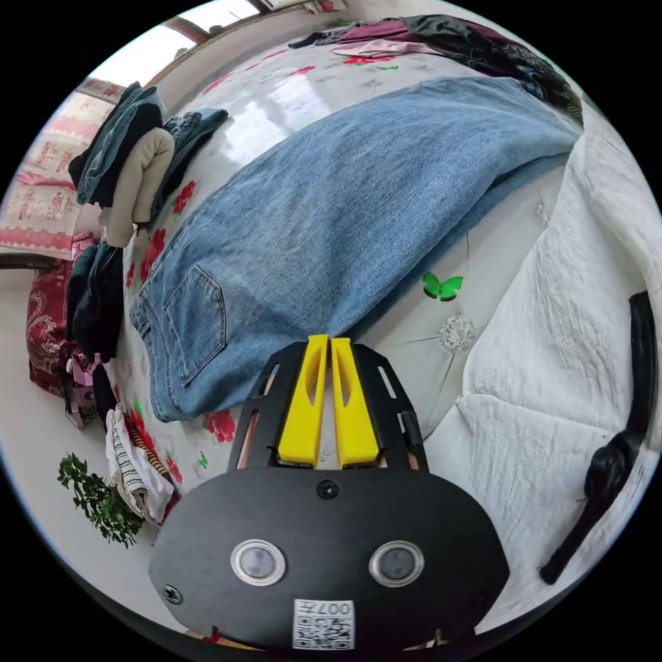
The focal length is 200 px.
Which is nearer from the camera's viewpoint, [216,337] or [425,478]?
[425,478]

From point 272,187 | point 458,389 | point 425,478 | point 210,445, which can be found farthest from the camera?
point 210,445

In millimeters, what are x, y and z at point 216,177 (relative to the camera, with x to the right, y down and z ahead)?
(-205, -277, 253)

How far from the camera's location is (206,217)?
0.707ft

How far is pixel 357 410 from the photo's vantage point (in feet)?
0.250

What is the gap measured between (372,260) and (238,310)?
0.445ft

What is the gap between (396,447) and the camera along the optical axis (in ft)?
0.201

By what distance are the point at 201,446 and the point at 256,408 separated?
30.4 centimetres

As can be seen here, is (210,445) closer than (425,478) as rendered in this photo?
No

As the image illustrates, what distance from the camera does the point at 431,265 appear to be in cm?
13.3

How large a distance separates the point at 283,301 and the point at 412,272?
0.111m

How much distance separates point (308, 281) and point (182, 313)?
0.193 meters

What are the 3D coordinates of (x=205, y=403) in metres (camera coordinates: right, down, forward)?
(-0.155, 0.088, 0.203)

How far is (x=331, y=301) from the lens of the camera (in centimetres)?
15.9

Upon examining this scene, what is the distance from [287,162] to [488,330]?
259mm

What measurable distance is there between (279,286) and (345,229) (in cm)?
7.6

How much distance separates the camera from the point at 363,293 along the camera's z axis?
14.6 cm

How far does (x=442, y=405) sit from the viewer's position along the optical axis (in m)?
0.133

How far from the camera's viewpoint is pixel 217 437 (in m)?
0.236

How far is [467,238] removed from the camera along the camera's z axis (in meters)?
0.123

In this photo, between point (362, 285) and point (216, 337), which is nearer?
point (362, 285)

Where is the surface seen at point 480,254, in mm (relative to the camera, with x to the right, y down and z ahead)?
(116, -60, 120)

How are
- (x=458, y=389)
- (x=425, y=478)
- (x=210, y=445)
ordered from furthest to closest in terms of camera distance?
(x=210, y=445) → (x=458, y=389) → (x=425, y=478)
